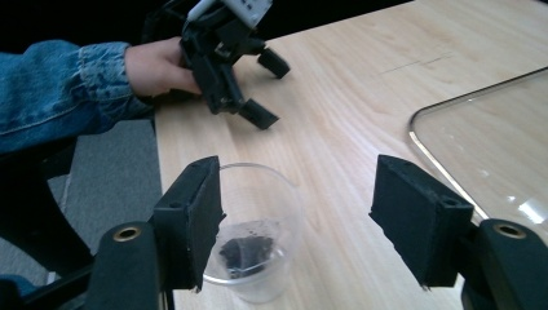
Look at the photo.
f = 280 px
1. What is the distance between the camera and pixel 128,85?
A) 0.19m
B) 0.29m
C) 0.08m
D) 0.12m
B) 0.29m
2. What is the distance between the camera and pixel 16,62?
A) 0.14m
B) 0.27m
B) 0.27m
3. What is the distance between the camera and pixel 97,160?
A) 1.24m
B) 2.07m
C) 0.74m
A) 1.24m
4. What is the distance between the camera and pixel 53,48?
A) 0.28m
B) 0.52m
C) 0.97m
A) 0.28m
5. What is the distance between the camera and pixel 481,154?
A) 0.51m
B) 0.27m
B) 0.27m
